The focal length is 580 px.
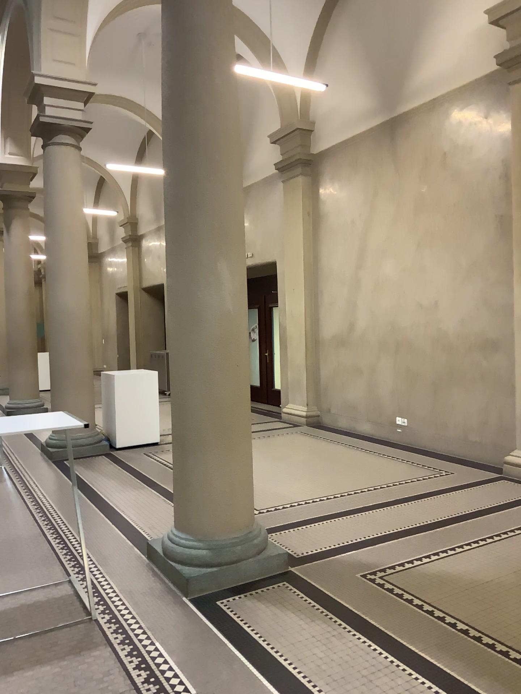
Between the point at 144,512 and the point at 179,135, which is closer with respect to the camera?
the point at 179,135

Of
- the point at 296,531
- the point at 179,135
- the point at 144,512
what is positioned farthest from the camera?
the point at 144,512

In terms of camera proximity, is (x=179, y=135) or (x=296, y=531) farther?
(x=296, y=531)

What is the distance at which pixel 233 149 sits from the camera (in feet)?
12.2

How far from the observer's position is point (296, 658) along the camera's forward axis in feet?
8.93

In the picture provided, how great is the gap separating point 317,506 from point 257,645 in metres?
2.12

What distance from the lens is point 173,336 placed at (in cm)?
365

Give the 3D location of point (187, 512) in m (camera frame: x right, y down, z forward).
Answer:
(-0.46, 1.11, 3.70)

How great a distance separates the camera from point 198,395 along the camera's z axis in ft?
12.0

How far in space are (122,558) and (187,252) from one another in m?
2.15

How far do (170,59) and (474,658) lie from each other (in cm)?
368

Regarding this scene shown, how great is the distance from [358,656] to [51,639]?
156cm

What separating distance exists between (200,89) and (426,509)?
3.66 meters

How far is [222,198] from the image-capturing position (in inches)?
144

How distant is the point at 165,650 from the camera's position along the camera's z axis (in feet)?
9.28

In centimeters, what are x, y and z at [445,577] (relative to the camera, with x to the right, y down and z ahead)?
(114, 146, 355)

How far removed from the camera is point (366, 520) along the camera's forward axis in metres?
4.58

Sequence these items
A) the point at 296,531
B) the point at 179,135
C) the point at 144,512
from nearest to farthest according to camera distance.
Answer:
the point at 179,135 < the point at 296,531 < the point at 144,512

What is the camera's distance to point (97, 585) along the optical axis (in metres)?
3.37

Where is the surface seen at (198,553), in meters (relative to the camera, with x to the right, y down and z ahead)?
(-0.38, 1.32, 3.58)

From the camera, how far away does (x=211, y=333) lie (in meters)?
3.65

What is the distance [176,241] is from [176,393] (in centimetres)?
96
